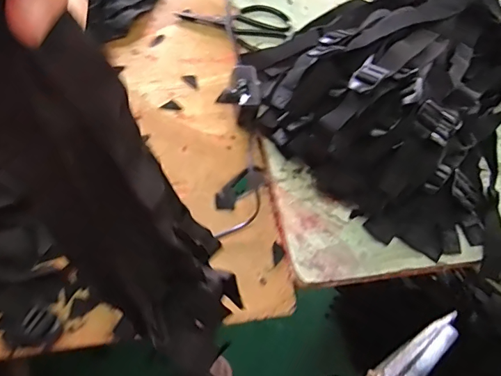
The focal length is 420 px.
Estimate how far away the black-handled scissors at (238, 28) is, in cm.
67.1
